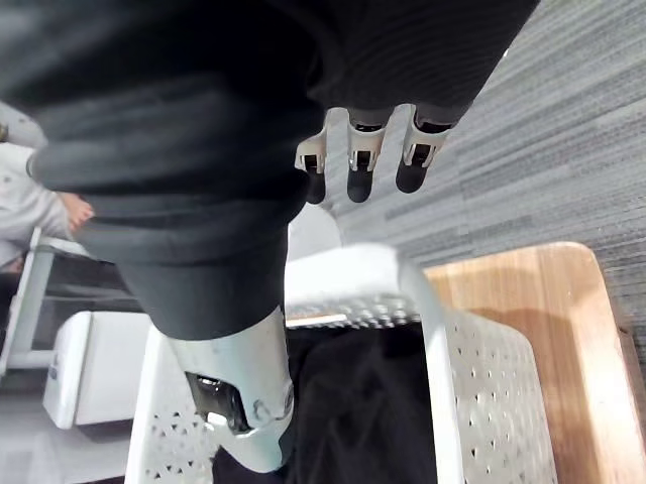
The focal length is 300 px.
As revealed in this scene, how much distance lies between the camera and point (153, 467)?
0.21 m

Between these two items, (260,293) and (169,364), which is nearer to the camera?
(260,293)

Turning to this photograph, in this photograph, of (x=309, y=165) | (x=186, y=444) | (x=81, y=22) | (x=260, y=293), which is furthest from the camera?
(x=186, y=444)

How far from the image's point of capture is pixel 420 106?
91 millimetres

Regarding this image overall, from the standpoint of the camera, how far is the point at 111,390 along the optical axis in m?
0.44

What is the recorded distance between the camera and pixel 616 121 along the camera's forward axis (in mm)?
480

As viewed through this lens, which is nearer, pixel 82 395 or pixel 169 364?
pixel 169 364

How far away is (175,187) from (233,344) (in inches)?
1.29

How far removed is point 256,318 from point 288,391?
0.03 m

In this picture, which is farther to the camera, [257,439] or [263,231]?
[257,439]

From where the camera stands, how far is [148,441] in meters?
0.22

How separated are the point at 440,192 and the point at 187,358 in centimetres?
71.6

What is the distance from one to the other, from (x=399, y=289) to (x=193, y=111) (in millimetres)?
86

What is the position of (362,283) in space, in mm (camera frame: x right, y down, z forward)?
(18, 12, 114)

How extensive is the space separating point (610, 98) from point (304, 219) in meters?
0.64

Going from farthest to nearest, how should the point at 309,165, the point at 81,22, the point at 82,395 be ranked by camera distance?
the point at 82,395
the point at 309,165
the point at 81,22

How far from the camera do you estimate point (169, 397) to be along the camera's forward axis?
22.9cm

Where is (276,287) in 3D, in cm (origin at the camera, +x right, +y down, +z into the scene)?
(-0.8, 0.7, 6.1)

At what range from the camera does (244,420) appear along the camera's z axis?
69 millimetres

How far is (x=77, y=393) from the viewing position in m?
0.41

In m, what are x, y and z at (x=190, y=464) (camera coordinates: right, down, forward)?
(-0.095, 0.159, 0.227)

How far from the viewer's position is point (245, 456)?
7.6 cm

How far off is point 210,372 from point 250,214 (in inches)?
1.41
